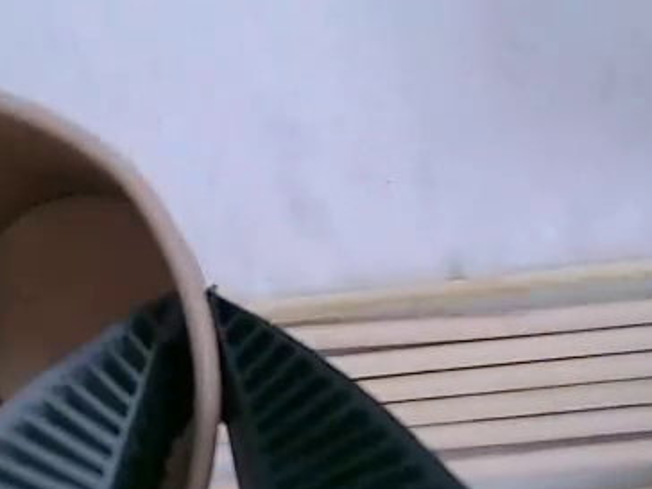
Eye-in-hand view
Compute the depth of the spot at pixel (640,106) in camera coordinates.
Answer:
Roughly 205 millimetres.
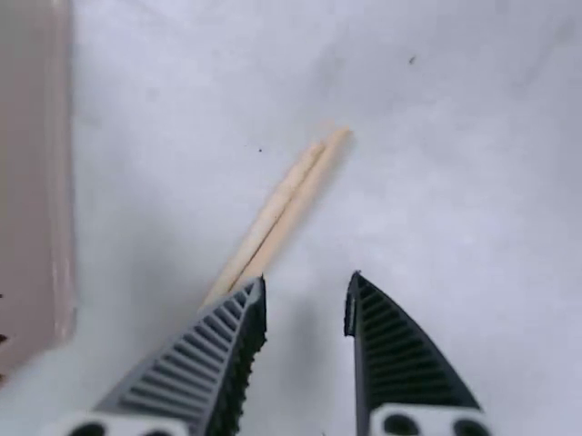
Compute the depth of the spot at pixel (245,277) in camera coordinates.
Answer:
Roughly 157 millimetres.
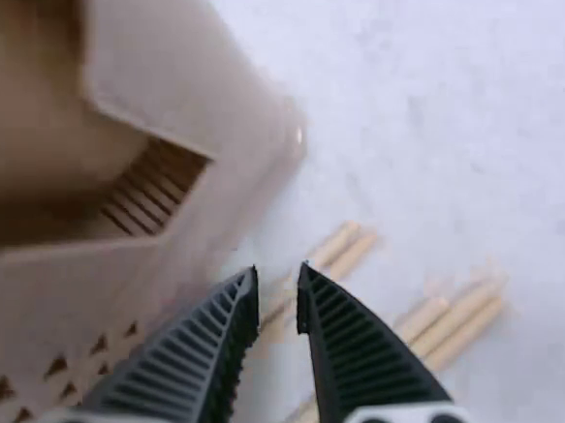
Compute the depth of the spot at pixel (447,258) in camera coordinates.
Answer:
Roughly 151 millimetres.
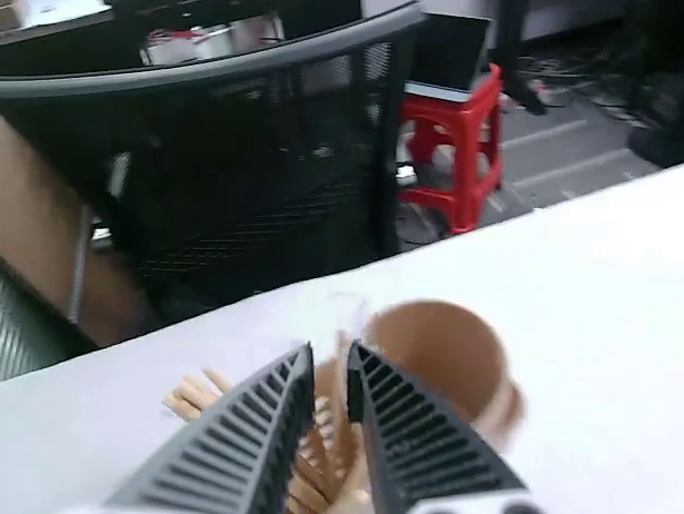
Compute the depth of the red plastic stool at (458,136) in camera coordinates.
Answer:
Roughly 1426 millimetres.
